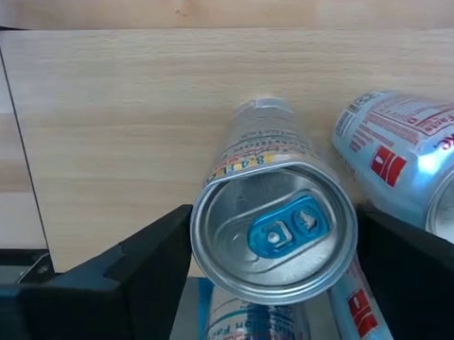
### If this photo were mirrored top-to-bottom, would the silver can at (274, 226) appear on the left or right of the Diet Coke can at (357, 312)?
left

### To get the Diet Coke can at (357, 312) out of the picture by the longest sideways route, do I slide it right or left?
left

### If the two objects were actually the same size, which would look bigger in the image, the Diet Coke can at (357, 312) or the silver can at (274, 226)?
the silver can

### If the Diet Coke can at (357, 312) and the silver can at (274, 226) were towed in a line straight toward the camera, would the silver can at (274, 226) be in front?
yes

